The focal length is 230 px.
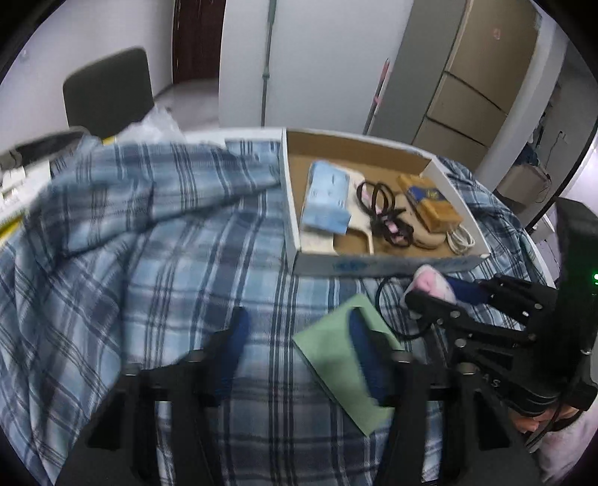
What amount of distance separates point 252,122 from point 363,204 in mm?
1230

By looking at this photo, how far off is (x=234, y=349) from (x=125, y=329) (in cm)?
11.6

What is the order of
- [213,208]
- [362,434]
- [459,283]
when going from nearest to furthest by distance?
[362,434] → [459,283] → [213,208]

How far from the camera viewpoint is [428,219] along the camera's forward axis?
0.225 metres

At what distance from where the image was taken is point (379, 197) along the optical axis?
272 mm

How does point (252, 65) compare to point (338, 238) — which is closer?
point (338, 238)

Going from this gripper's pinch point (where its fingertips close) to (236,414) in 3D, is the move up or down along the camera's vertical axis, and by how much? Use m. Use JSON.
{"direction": "down", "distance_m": 0.074}

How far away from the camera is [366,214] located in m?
0.235

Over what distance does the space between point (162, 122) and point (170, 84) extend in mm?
3908

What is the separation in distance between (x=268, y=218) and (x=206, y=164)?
0.089 m

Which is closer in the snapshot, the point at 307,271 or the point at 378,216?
the point at 307,271

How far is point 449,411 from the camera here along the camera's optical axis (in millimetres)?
55

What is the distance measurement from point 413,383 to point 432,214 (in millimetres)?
206

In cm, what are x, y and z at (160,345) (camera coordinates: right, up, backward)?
(-10.2, -6.8, -13.7)

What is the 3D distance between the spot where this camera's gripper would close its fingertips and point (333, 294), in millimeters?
64

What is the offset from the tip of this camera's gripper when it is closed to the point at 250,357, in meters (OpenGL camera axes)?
(-0.034, -0.039, -0.017)

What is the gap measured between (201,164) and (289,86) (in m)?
1.145

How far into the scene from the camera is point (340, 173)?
21.8cm

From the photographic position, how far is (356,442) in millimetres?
119

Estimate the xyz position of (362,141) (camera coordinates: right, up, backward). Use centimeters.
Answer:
(8.5, 15.0, -27.5)

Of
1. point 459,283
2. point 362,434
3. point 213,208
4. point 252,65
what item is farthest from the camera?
point 252,65

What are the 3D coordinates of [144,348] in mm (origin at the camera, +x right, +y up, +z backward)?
(-114, -72, -132)

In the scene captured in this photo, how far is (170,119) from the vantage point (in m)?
0.269

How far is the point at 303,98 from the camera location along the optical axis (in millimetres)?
1083

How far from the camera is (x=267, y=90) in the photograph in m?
1.019

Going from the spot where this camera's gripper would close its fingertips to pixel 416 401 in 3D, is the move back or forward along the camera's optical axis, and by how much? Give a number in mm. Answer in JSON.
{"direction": "back", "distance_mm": 75}
